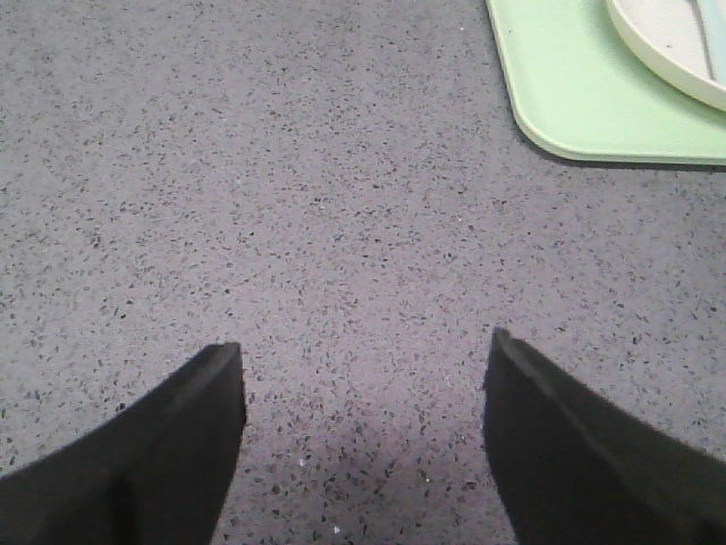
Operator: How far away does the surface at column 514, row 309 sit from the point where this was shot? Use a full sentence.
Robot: The surface at column 514, row 309 appears at a camera distance of 25.5 cm.
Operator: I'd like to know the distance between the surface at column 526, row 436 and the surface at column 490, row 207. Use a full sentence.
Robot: The distance from the surface at column 526, row 436 to the surface at column 490, row 207 is 20.3 cm.
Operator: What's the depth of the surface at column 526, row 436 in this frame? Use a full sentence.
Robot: In camera coordinates, the surface at column 526, row 436 has a depth of 9.5 cm.
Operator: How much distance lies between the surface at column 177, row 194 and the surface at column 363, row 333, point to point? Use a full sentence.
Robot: The distance separating the surface at column 177, row 194 and the surface at column 363, row 333 is roughly 11.5 cm.
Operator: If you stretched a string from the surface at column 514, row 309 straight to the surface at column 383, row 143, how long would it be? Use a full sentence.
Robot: The straight-line distance between the surface at column 514, row 309 and the surface at column 383, row 143 is 11.4 cm.
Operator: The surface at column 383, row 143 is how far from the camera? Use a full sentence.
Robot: The picture puts the surface at column 383, row 143 at a depth of 30.5 cm.
